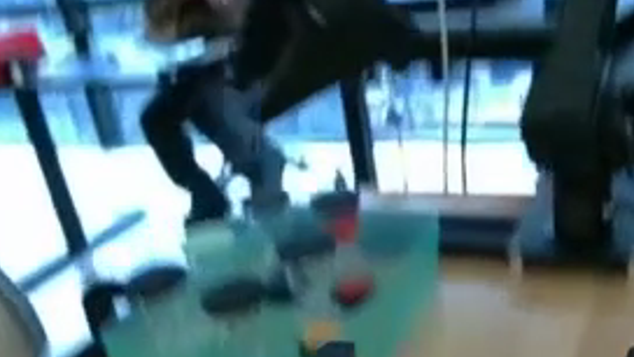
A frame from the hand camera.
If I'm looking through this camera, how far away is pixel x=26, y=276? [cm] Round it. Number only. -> 301
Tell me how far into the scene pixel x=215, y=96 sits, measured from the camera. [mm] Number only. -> 2848
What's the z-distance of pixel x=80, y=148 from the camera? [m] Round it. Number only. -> 4.49
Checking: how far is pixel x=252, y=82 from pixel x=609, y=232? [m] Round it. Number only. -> 0.36
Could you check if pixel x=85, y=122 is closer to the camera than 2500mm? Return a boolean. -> false
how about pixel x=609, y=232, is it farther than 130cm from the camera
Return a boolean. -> false
